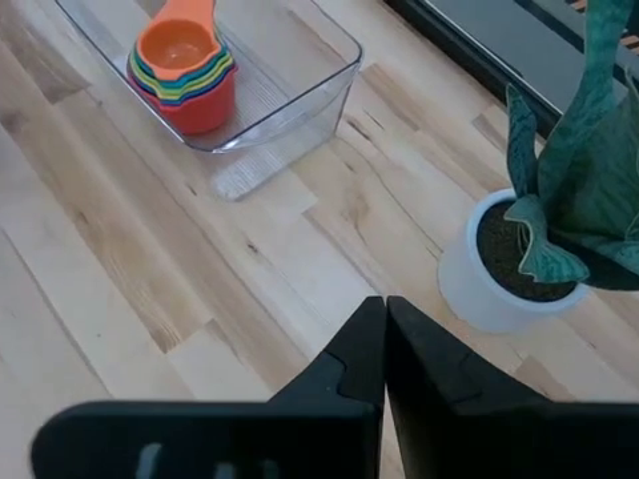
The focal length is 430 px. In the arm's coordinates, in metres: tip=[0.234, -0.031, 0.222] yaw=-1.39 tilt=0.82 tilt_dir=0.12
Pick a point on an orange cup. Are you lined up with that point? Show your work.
Orange cup: at (179, 47)
Where the gripper would land if it went straight down: (341, 408)
Gap right in the picture ≈ -0.143 m
Gap up in the picture ≈ 0.270 m
Picture right, in the arm's axes = (cos(yaw), sin(yaw)) = (cos(-1.39), sin(-1.39)) = (0.180, -0.984)
Picture up, in the arm's axes = (-sin(yaw), cos(yaw)) = (0.984, 0.180)
Move = gap right × picture right + gap up × picture up = -0.143 × (0.180, -0.984) + 0.270 × (0.984, 0.180) = (0.240, 0.189) m
New position = tip + move = (0.234, -0.031) + (0.240, 0.189) = (0.474, 0.158) m
Length of the move = √(0.240² + 0.189²) = 0.305 m
Lined up (within 0.02 m)? 0.305 ≥ 0.02, so no
